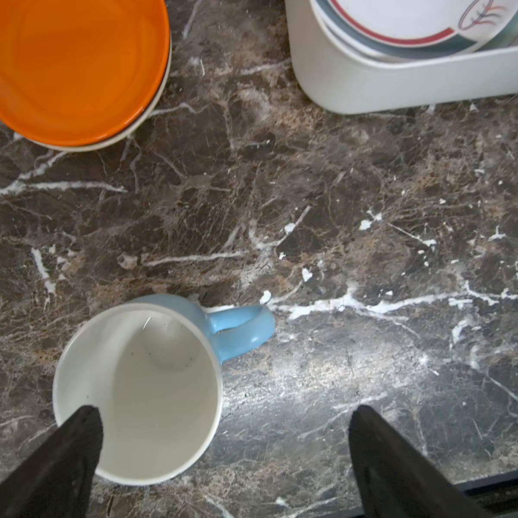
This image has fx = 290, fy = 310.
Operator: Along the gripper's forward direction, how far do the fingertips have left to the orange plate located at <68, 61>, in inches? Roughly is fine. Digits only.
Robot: 8
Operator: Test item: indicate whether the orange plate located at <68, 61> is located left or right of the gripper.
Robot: left
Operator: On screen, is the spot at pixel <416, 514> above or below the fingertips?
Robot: below
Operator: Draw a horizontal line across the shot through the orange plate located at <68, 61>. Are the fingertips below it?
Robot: yes
